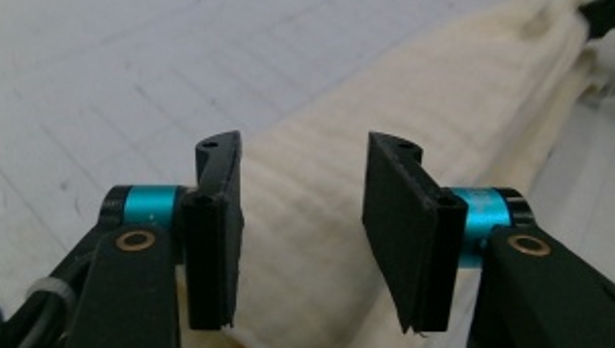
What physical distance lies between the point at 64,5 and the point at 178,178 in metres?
0.113

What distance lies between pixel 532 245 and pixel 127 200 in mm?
68

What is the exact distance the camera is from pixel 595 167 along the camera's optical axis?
22.7 centimetres

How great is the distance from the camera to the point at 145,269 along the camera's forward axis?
0.197 feet

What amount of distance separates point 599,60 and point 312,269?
285mm

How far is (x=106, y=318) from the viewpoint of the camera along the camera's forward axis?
51 millimetres

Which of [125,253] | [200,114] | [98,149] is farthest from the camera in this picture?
[200,114]

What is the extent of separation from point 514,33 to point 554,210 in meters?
0.103

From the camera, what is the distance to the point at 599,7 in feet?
0.805

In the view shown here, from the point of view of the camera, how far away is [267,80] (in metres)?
0.199

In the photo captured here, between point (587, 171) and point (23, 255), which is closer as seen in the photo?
point (23, 255)

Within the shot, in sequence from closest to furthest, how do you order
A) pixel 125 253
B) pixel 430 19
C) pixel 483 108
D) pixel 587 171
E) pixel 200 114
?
1. pixel 125 253
2. pixel 200 114
3. pixel 483 108
4. pixel 587 171
5. pixel 430 19

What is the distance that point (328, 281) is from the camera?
120 millimetres

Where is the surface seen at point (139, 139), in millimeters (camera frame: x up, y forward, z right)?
(13, 156, -62)

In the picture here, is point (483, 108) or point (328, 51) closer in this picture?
point (483, 108)

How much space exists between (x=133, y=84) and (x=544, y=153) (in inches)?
7.40

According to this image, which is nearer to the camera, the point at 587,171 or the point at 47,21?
the point at 47,21

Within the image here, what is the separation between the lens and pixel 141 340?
48 millimetres

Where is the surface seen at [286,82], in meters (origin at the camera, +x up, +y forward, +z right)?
(0.042, 0.201, -0.010)

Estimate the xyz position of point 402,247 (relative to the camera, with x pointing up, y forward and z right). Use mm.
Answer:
(-14, 88, 18)

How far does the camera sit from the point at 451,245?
77 millimetres

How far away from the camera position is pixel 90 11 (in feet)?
0.637

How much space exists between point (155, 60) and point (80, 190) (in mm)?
74
